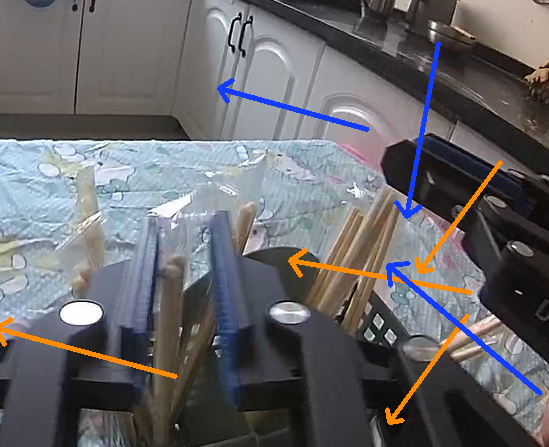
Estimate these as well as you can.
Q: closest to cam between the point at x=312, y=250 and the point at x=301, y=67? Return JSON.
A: {"answer": "point at x=312, y=250"}
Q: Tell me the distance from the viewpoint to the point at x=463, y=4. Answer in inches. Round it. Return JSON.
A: {"answer_in": 44}
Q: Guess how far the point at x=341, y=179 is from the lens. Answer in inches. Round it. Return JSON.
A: {"answer_in": 26}
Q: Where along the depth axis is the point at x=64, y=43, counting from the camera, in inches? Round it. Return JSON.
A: {"answer_in": 52}
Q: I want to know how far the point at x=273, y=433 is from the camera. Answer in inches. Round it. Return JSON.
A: {"answer_in": 8}
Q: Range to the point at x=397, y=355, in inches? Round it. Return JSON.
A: {"answer_in": 3}
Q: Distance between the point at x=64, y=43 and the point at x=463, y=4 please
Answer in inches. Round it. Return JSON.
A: {"answer_in": 55}
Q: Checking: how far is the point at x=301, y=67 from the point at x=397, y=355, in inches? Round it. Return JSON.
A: {"answer_in": 39}
